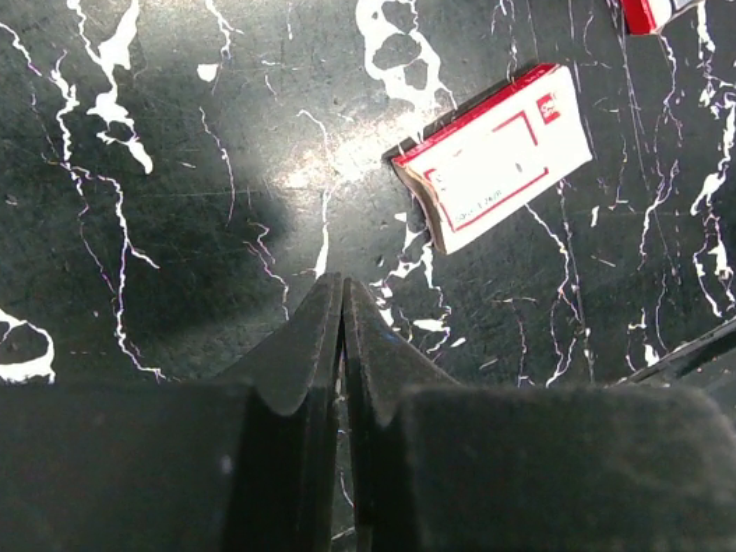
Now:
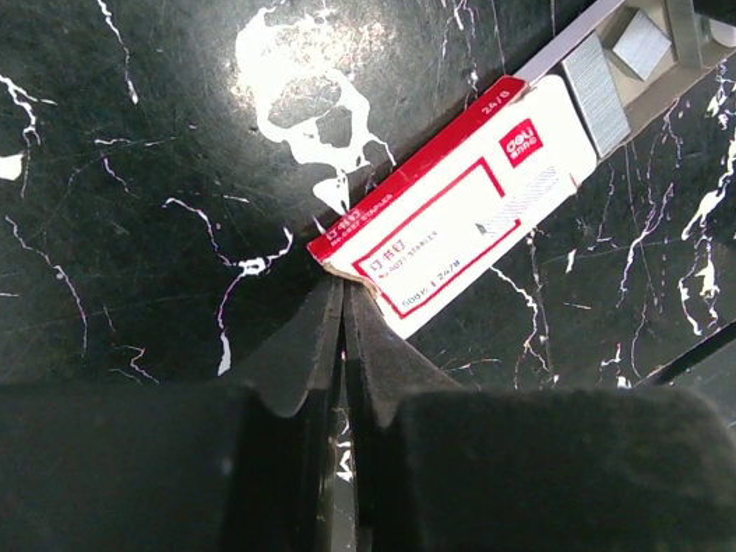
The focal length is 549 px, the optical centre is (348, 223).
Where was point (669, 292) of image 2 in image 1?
[685, 265]
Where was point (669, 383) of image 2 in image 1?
[696, 370]
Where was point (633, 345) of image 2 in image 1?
[656, 313]
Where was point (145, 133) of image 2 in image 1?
[293, 61]
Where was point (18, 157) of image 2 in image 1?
[215, 66]
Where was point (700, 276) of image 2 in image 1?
[712, 254]
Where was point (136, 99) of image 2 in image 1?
[291, 37]
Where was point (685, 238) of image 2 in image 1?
[693, 213]
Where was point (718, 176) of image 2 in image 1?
[717, 160]
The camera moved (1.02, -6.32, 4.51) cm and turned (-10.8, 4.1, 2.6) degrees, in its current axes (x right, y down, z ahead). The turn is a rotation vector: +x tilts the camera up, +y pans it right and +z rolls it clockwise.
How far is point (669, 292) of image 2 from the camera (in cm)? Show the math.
Same point in image 1: (685, 265)
Lens distortion: small
With the camera's turn undone = (685, 265) rotated by (10.8, -4.1, -2.6) degrees = (634, 148)
Disparity in y = 148 - 292 = -144 px
Pixels from centre = 148 - 223 = -75 px
Depth = (focal length · move down - pixels from centre · move ahead) / disparity = (549 · (-6.32) - (-75) · 4.51) / (-144) = (-3469.68 - (-338.25)) / (-144) = -3131.43 / (-144) = 21.7 cm
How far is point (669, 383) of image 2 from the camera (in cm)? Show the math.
Same point in image 1: (696, 370)
Lens distortion: small
With the camera's turn undone = (696, 370) rotated by (10.8, -4.1, -2.6) degrees = (638, 246)
Disparity in y = 246 - 383 = -137 px
Pixels from centre = 246 - 223 = 23 px
Depth = (focal length · move down - pixels from centre · move ahead) / disparity = (549 · (-6.32) - 23 · 4.51) / (-137) = (-3469.68 - 103.73) / (-137) = -3573.41 / (-137) = 26.1 cm
